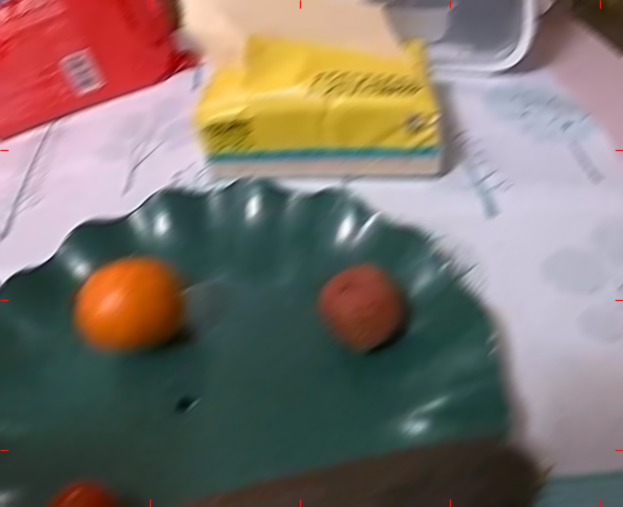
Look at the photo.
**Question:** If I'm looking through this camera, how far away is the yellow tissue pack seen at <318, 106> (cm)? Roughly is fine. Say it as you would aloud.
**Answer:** Thirty centimetres

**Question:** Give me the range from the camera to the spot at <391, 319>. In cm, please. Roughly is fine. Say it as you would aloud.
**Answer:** Twenty-one centimetres

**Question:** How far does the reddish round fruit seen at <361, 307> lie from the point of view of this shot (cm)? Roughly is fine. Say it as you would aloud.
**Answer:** Twenty-one centimetres

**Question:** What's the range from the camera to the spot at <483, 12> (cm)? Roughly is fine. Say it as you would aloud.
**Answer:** Thirty-eight centimetres

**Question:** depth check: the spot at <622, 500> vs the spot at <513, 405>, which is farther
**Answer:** The spot at <513, 405>

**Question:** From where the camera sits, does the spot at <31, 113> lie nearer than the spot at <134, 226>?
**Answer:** No

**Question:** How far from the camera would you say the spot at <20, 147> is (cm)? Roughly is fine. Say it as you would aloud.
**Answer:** Forty-three centimetres

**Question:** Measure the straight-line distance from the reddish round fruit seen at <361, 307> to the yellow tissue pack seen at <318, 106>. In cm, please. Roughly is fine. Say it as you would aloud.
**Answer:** Thirteen centimetres

